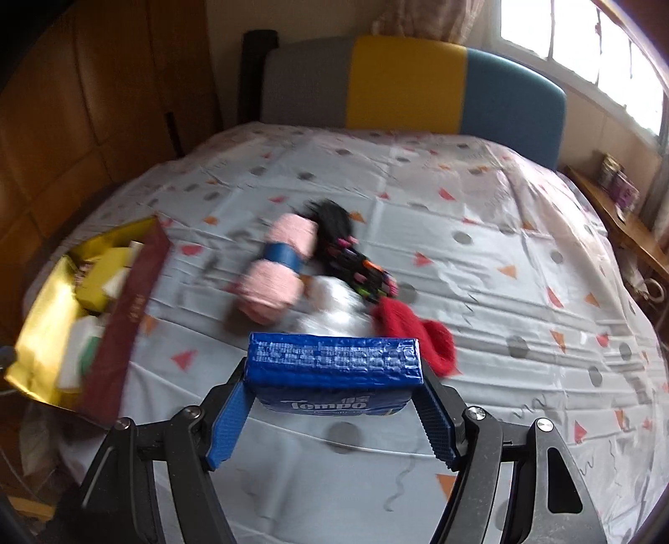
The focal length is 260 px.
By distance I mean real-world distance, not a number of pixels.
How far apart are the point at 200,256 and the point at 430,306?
0.283 meters

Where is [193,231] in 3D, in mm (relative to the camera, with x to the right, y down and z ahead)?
(-205, -90, 333)

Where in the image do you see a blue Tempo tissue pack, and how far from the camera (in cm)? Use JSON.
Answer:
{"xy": [335, 363], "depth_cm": 9.8}

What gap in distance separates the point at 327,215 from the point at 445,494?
0.993ft

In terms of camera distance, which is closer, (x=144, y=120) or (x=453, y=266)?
(x=453, y=266)

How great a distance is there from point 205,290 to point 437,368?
0.808 feet

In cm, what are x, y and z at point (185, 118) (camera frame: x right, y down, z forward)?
(-75.1, -89.0, 93.1)

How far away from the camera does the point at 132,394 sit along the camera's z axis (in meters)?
0.179

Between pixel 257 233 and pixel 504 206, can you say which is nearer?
pixel 257 233

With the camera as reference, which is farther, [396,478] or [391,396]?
[396,478]

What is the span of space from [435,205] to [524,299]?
0.680 feet

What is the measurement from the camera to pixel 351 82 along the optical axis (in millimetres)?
649

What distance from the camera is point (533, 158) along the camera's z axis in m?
0.555

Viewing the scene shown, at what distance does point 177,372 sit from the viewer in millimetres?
199

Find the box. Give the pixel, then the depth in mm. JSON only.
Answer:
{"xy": [122, 309], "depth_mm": 198}

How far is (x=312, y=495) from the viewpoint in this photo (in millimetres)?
143

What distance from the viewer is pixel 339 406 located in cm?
10.8

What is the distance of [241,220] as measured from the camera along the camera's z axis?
0.349m

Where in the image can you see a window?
(585, 45)

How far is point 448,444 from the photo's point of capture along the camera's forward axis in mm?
64

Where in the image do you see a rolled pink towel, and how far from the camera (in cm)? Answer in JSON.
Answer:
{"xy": [279, 267], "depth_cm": 23.2}
